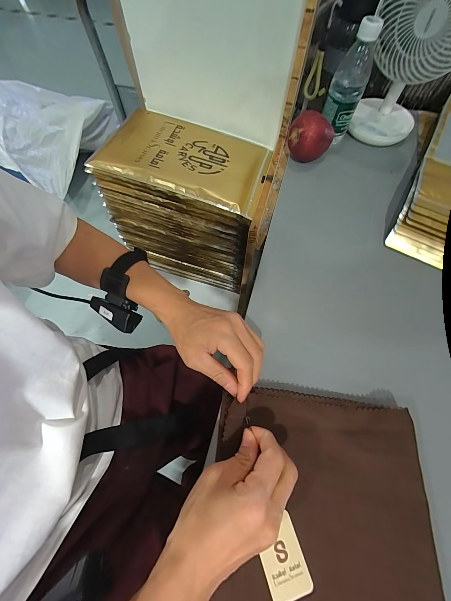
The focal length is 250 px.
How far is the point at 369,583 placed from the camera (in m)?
0.23

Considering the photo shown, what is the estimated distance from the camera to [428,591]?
228 millimetres

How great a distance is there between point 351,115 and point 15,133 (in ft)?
4.08

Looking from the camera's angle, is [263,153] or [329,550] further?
[263,153]

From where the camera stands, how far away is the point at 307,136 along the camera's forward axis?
0.45 meters

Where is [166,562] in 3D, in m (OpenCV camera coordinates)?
(-0.047, 0.207, 0.198)

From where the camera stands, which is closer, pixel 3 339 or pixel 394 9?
pixel 3 339

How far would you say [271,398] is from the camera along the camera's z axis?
0.30 m

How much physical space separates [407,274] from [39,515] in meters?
0.59

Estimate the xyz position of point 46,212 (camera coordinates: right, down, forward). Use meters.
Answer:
(-0.191, -0.094, 0.266)

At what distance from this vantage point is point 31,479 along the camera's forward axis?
0.857ft

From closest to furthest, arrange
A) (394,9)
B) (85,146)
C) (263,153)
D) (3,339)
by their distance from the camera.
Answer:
(3,339), (394,9), (263,153), (85,146)

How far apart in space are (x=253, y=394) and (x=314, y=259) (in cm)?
32.1

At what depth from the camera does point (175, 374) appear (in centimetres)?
46.0

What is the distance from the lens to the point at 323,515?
0.26 meters

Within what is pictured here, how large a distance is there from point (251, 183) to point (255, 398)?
17.22 inches

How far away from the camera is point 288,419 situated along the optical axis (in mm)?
296

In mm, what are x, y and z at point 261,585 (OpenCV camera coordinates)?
(34, 269, 236)

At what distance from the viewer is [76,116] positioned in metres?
1.22

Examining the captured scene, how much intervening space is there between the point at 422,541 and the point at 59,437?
1.264 feet

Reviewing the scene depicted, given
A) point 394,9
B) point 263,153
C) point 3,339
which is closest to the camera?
point 3,339

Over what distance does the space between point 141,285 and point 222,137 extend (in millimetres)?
467

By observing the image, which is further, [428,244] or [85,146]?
[85,146]
